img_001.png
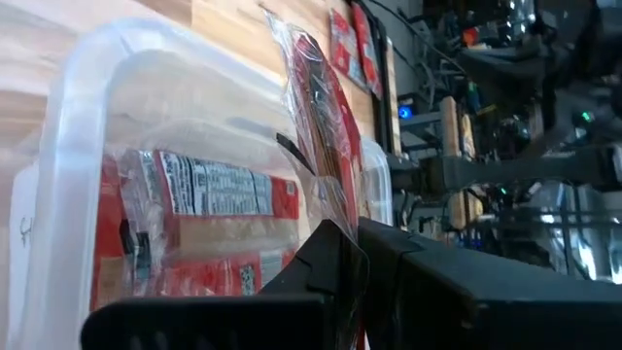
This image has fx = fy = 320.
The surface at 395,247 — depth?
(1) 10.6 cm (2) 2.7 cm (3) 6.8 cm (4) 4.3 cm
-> 3
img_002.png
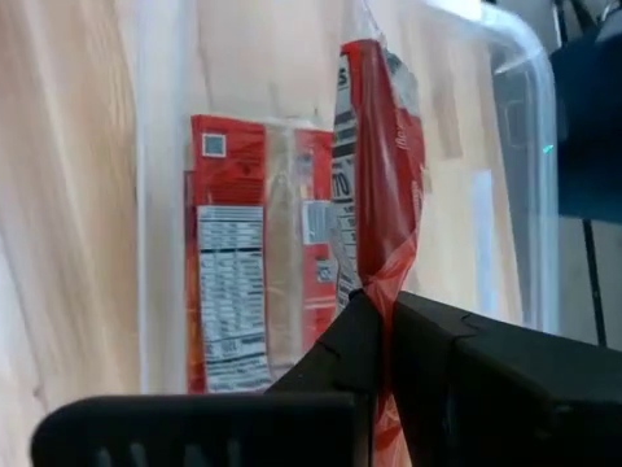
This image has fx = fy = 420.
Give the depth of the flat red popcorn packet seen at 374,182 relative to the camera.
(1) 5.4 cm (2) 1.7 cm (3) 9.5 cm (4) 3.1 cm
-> 3
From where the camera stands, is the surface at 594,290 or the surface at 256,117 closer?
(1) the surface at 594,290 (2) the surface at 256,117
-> 2
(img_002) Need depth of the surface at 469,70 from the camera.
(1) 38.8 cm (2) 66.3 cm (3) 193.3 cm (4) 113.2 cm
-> 1
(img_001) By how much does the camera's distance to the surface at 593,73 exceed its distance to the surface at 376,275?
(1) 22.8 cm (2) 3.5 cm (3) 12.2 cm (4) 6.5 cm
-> 1
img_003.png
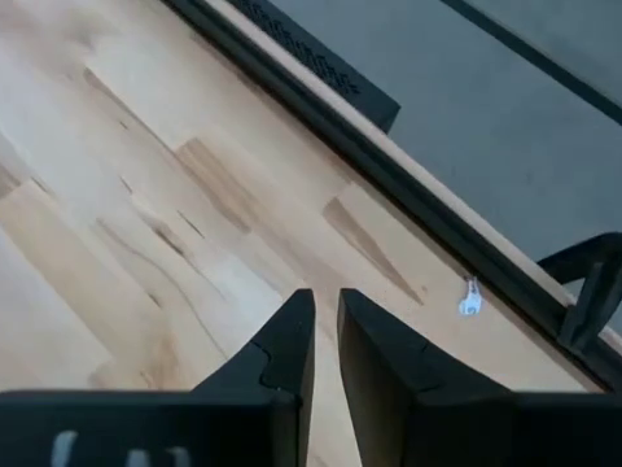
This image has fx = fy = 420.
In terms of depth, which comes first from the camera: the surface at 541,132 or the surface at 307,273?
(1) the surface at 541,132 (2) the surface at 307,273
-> 2
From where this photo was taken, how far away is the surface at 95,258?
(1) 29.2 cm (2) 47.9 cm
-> 1
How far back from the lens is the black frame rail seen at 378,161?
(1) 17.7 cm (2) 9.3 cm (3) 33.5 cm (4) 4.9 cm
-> 3
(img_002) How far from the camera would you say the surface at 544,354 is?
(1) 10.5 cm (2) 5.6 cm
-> 2
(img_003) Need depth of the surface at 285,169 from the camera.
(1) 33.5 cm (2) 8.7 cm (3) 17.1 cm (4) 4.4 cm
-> 1
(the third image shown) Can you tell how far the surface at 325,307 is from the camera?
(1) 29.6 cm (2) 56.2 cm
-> 1
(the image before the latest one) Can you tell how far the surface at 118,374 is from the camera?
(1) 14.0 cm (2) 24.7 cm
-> 2
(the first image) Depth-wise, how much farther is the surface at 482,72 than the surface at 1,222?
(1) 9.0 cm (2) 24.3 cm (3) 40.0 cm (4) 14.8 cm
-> 4
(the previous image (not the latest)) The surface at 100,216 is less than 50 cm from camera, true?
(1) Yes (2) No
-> 1
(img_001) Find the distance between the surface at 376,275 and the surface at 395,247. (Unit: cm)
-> 0.8 cm.
